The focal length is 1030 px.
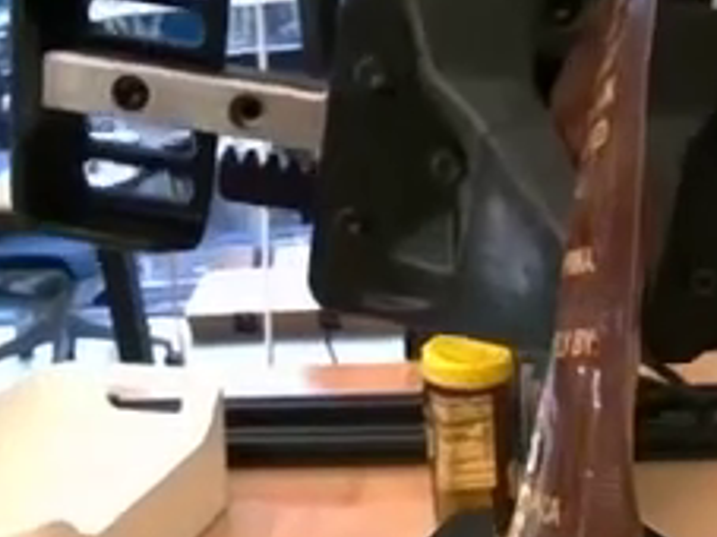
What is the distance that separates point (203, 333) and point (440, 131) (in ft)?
10.453

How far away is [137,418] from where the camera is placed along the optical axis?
0.653 m

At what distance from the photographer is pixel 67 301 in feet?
9.949

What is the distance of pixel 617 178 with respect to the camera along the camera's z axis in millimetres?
84

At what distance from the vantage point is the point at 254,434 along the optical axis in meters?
0.681

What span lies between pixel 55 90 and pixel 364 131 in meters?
0.058

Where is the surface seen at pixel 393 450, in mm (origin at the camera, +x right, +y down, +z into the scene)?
(23, 117, 649)

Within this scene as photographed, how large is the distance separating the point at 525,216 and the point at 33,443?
569 mm

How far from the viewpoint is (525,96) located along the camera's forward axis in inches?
6.06

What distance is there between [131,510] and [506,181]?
1.396ft

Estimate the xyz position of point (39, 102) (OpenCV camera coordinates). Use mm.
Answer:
(-56, -29, 190)

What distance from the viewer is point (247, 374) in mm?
789

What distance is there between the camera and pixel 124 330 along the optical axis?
7.673 feet

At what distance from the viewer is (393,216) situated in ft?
0.555

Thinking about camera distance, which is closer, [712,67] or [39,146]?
[712,67]

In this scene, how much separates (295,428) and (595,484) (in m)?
0.616

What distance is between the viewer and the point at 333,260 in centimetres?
17.2

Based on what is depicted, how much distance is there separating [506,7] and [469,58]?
0.010 metres

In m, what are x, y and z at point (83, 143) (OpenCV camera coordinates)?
(-0.051, -0.023, 0.198)

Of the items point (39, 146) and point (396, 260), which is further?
point (39, 146)
